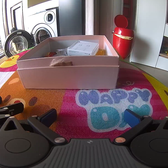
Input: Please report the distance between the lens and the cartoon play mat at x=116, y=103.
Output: 16.8 centimetres
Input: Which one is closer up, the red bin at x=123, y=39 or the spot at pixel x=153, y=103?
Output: the spot at pixel x=153, y=103
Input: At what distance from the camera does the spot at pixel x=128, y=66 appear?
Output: 27.6 centimetres
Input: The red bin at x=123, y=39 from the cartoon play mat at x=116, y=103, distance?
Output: 102.5 centimetres
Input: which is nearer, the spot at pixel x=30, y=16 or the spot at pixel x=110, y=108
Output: the spot at pixel x=110, y=108
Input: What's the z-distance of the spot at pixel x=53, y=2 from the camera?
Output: 96.5 centimetres
